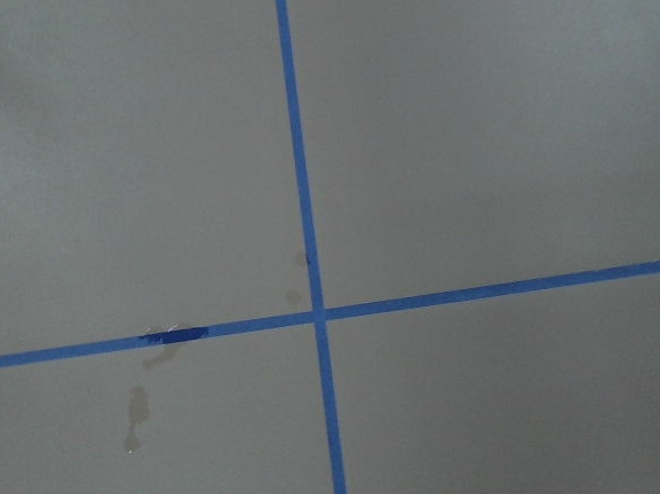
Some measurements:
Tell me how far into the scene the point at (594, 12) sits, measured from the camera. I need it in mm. 484 millimeters.
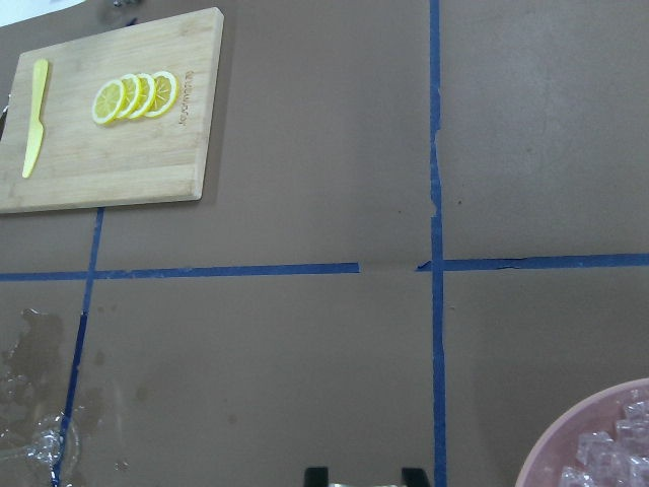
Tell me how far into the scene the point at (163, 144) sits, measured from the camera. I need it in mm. 537 millimeters.
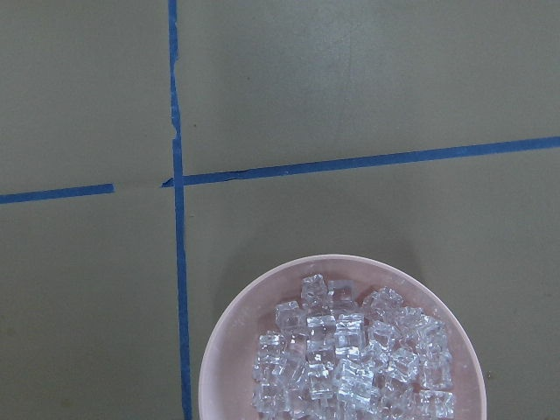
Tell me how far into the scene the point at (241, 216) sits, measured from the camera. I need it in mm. 410 millimeters.
